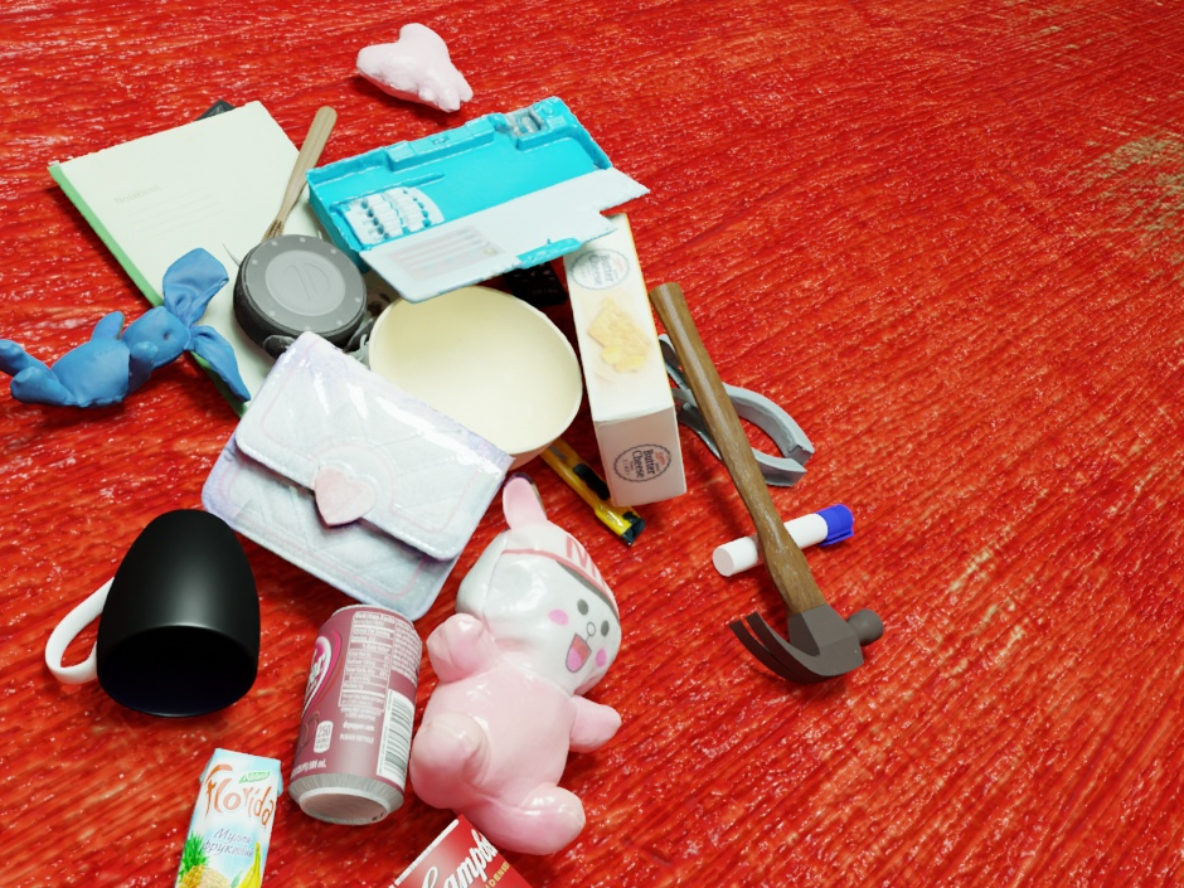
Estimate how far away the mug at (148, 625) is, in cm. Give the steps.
Opposite edges: (46, 645), (260, 645)
Real span parallel to the image plane ≈ 12.1 cm
Apparent span = 260 − 46 = 214 px
Focal length ≈ 1160 px
Distance = focal length × real span / apparent span = 1160 × 12.1 / 214 = 65.6 cm
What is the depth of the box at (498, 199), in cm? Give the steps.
Opposite edges: (334, 242), (609, 158)
Real span parallel to the image plane ≈ 21.9 cm
Apparent span = √((609 − 334)² + (242 − 158)²) = 288 px
Distance = focal length × real span / apparent span = 1160 × 21.9 / 288 = 88.2 cm
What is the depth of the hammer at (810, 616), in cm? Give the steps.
Opposite edges: (653, 288), (869, 645)
Real span parallel to the image plane ≈ 31.4 cm
Apparent span = √((869 − 653)² + (645 − 288)²) = 417 px
Distance = focal length × real span / apparent span = 1160 × 31.4 / 417 = 87.3 cm
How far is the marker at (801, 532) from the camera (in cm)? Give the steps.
Opposite edges: (714, 565), (853, 518)
Real span parallel to the image plane ≈ 11.4 cm
Apparent span = √((853 − 714)² + (565 − 518)²) = 147 px
Distance = focal length × real span / apparent span = 1160 × 11.4 / 147 = 90.0 cm
